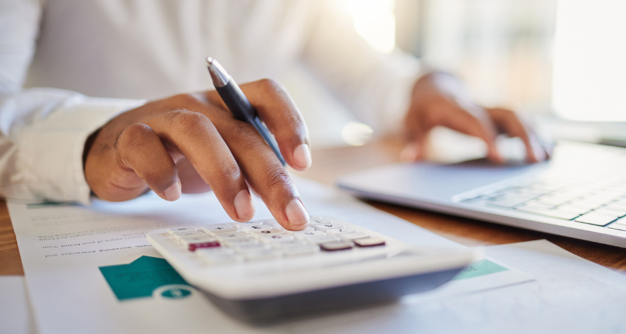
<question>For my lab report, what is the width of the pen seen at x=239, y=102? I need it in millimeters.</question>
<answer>approx. 12 millimeters</answer>
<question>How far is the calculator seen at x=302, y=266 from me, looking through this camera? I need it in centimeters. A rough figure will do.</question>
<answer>approx. 22 centimeters</answer>
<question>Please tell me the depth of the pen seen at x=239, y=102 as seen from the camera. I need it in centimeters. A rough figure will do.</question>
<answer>approx. 33 centimeters</answer>
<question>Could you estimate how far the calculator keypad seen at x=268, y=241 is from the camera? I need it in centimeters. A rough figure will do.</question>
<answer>approx. 25 centimeters</answer>
